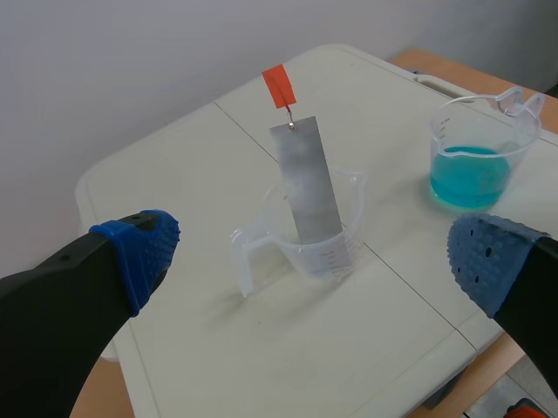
Q: What's the spatial distance between the plate at (305, 182) and the surface at (129, 378)?
A: Somewhere around 25.5 cm.
Q: What's the distance to the surface at (138, 367) from the camera position?
A: That's 33.4 cm.
